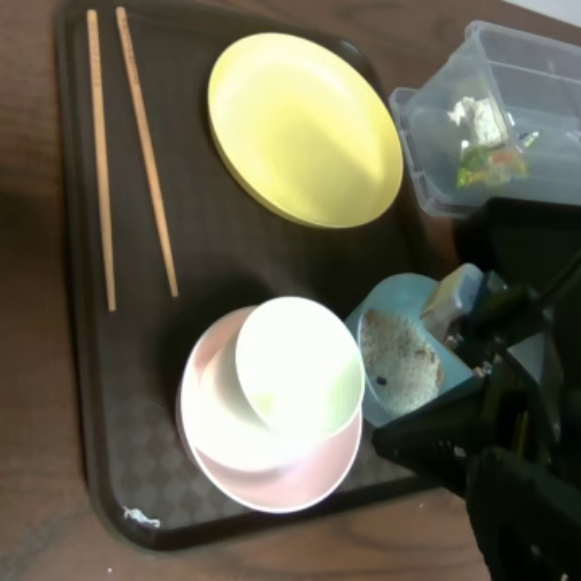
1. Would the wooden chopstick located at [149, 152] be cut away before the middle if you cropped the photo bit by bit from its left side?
Yes.
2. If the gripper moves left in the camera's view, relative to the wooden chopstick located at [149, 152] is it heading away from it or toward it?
Toward it.
